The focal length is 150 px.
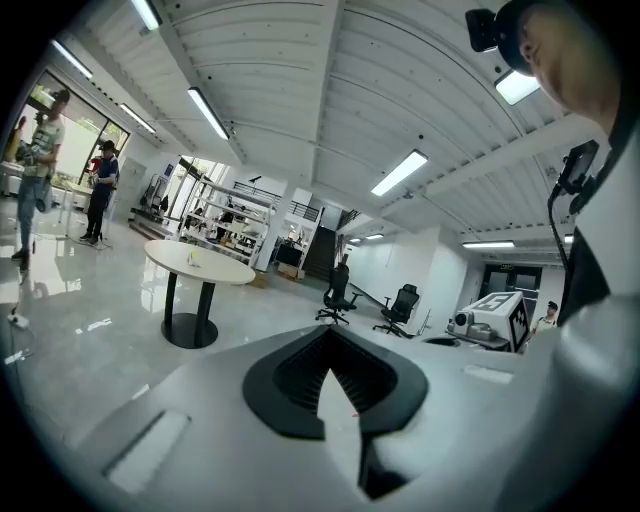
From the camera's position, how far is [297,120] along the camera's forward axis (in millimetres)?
1816

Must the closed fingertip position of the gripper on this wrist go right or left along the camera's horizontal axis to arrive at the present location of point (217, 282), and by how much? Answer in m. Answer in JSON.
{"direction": "left", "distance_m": 0.683}

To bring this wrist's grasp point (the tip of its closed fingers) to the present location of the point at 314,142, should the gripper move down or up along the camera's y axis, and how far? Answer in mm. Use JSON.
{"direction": "up", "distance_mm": 1746}

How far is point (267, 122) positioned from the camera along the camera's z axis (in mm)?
1960

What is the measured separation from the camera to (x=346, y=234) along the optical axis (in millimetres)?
5734

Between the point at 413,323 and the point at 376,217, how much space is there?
9.194ft

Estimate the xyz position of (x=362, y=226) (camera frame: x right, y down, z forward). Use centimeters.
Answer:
(132.6, -94.4, 498.6)

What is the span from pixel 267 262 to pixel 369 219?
3177mm

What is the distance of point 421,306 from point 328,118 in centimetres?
400.3

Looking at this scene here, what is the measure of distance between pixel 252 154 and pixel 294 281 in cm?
343.4

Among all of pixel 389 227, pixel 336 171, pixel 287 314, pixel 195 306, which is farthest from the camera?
pixel 389 227

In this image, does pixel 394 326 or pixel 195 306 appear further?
pixel 394 326

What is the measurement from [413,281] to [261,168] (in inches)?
193.74

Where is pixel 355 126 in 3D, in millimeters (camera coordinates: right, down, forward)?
(430, -1717, 1648)

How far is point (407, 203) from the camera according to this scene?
2.769 metres

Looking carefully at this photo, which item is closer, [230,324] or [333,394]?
[333,394]

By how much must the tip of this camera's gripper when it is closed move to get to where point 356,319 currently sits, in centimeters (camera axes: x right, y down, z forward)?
(74.2, 142.8, 311.6)

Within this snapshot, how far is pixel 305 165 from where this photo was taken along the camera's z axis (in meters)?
3.101

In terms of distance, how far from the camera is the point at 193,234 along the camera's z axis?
9.247 feet

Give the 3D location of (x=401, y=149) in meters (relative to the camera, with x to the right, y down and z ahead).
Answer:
(1.092, -1.469, 1.727)

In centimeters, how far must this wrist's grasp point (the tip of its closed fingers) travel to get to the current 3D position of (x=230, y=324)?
196.7

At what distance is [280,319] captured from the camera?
7.136 ft

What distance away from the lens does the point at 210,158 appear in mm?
3322

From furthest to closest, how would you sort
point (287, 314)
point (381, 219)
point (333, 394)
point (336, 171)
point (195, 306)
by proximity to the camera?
point (381, 219)
point (336, 171)
point (287, 314)
point (195, 306)
point (333, 394)

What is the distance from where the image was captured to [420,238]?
149.15 inches

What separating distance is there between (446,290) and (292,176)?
4.890 metres
